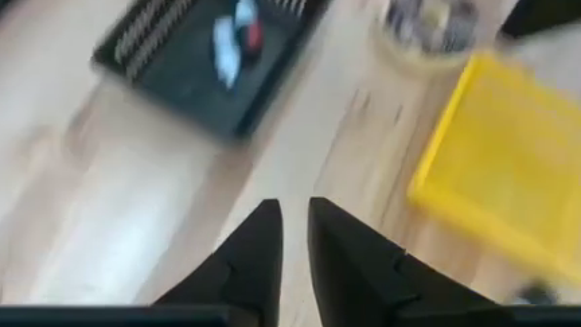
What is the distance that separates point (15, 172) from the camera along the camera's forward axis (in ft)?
0.927

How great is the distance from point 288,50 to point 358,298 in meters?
0.285

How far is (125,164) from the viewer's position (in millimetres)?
299

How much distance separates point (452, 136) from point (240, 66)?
17.7 centimetres

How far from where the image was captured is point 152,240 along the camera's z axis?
0.948 ft

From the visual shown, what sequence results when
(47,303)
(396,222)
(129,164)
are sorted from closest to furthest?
(47,303)
(129,164)
(396,222)

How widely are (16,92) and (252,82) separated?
0.172 m

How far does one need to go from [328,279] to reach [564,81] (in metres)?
0.394

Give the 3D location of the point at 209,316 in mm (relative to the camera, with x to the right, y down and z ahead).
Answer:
(-7, 12, 35)

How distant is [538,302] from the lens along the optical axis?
0.326 m

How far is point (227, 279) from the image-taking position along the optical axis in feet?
0.214

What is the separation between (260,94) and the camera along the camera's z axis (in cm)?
32.3

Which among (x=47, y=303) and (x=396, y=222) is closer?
(x=47, y=303)

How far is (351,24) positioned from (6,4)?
0.276 meters

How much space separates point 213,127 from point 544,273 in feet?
0.861

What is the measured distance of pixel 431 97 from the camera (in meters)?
0.363

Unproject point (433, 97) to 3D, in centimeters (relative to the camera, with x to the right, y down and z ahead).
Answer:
(11.7, -5.4, 36.4)

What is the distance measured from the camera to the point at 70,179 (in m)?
0.289

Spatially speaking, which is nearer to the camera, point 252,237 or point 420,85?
point 252,237

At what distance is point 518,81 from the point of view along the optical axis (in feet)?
1.046

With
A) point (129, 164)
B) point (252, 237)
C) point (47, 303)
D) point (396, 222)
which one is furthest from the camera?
point (396, 222)

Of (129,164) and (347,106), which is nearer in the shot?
(129,164)

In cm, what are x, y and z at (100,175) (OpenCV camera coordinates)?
(-13.2, 0.8, 29.4)
